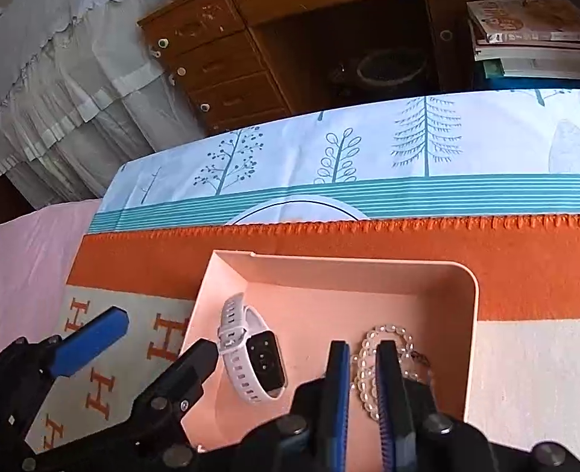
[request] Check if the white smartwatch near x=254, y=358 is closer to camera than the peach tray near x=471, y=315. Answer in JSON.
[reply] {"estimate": false}
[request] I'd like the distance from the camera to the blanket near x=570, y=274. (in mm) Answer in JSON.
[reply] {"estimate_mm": 187}
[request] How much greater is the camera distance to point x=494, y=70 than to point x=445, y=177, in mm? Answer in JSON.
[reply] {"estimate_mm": 300}
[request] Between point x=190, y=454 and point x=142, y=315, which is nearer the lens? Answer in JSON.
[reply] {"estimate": "point x=190, y=454"}
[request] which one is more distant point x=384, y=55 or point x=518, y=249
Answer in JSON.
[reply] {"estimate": "point x=384, y=55"}
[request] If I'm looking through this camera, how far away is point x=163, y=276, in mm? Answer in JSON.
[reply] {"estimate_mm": 348}
